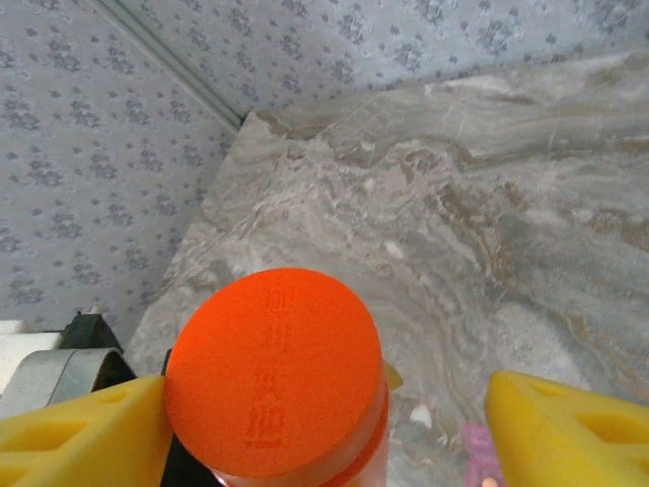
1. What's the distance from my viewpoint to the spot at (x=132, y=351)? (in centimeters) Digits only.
65.7
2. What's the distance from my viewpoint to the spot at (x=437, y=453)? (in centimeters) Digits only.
33.7
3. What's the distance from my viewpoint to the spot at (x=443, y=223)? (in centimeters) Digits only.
43.7
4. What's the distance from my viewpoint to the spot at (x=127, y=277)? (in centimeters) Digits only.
72.2
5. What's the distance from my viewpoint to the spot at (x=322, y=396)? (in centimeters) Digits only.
8.1
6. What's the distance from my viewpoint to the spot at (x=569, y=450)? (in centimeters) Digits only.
6.4
